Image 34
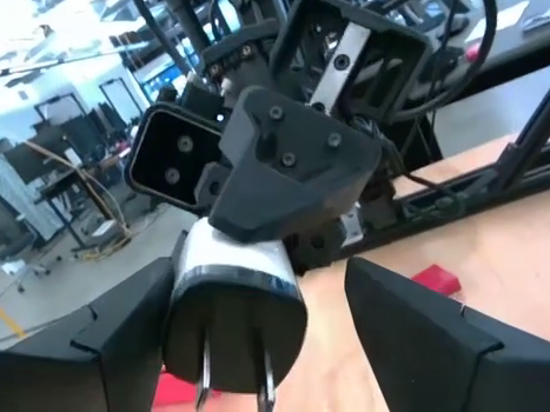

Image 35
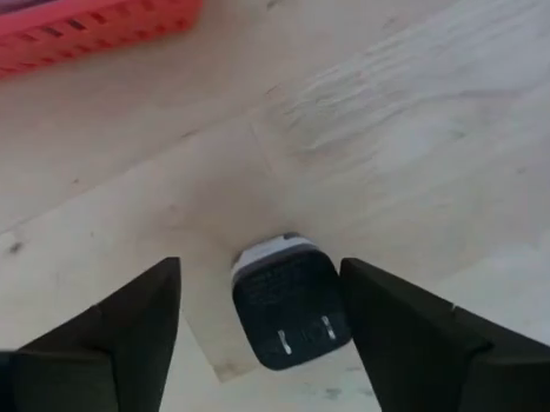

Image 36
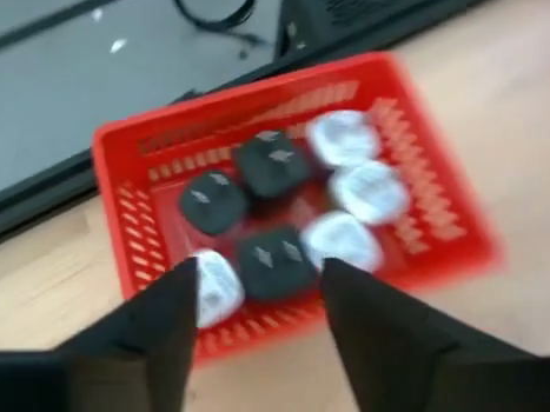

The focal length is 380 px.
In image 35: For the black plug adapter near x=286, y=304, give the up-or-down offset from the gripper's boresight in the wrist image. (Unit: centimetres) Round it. down: 1 centimetre
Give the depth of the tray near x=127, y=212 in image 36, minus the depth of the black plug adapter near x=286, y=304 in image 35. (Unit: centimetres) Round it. 6 centimetres
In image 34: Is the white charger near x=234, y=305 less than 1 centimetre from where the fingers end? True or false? false
